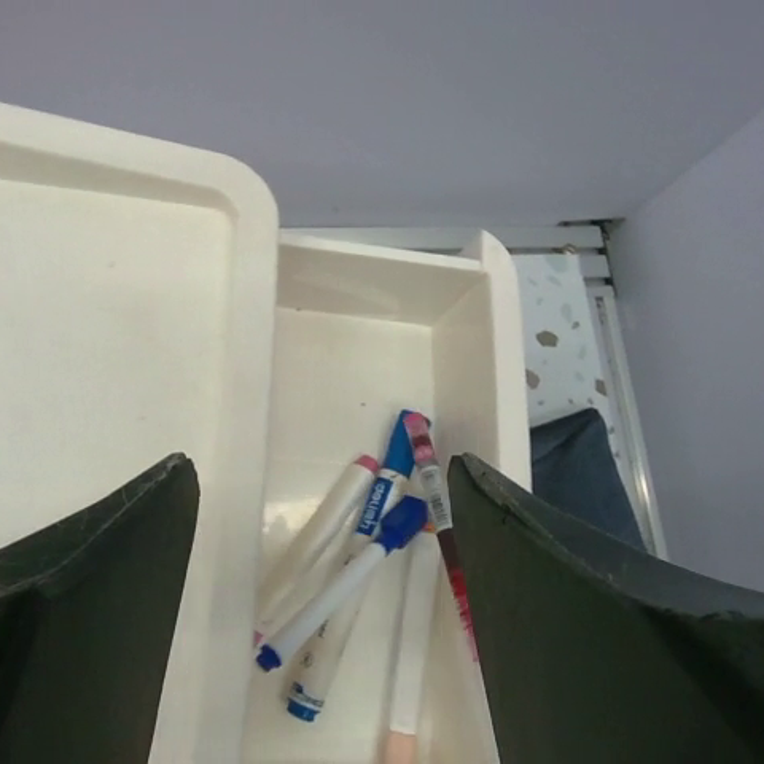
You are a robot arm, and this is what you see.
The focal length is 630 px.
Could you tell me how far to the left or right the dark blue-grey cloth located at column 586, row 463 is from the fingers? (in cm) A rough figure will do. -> right: 20
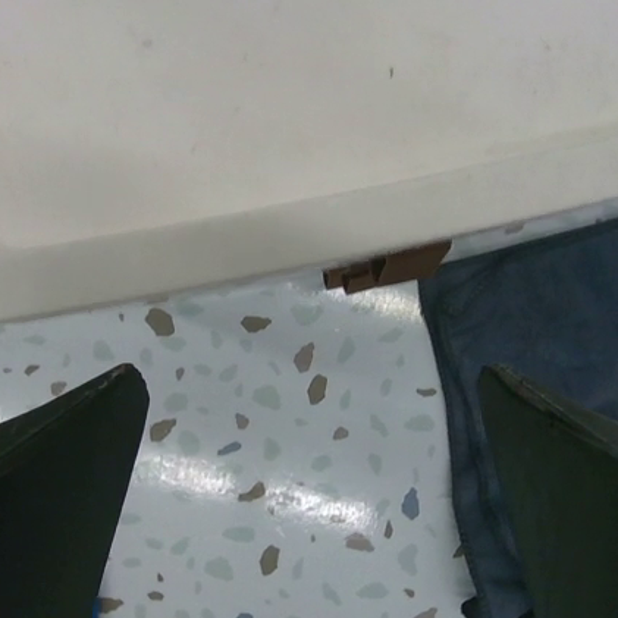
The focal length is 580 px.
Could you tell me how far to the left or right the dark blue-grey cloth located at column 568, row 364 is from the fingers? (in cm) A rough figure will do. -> right: 17
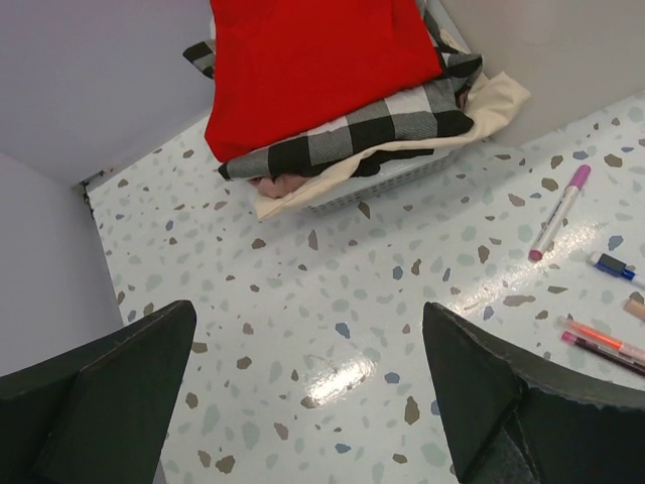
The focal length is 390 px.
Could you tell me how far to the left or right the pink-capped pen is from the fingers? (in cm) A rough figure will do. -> right: 26
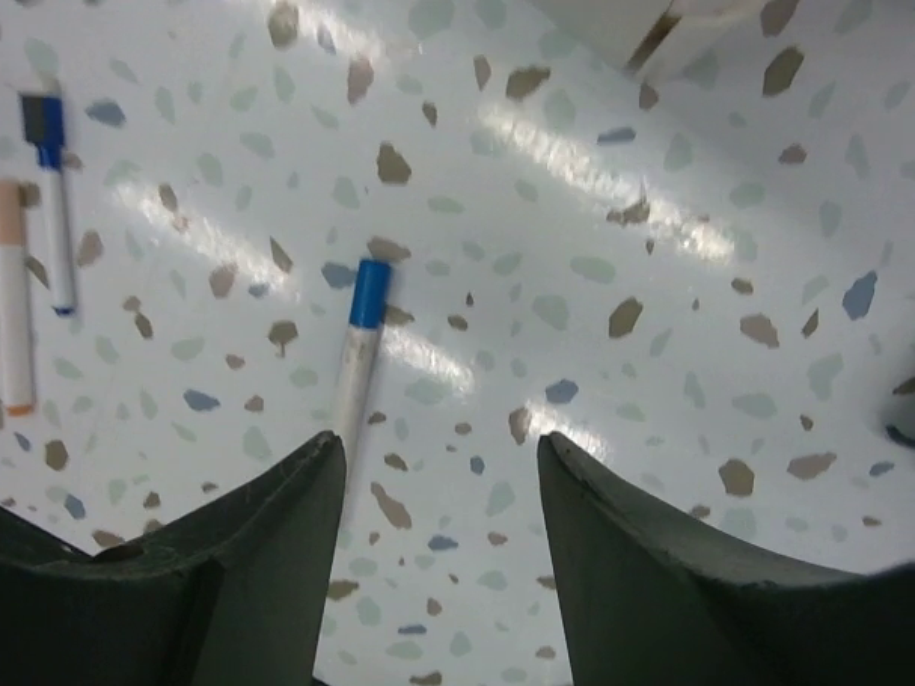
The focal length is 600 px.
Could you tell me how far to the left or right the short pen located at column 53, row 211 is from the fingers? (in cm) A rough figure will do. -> left: 19
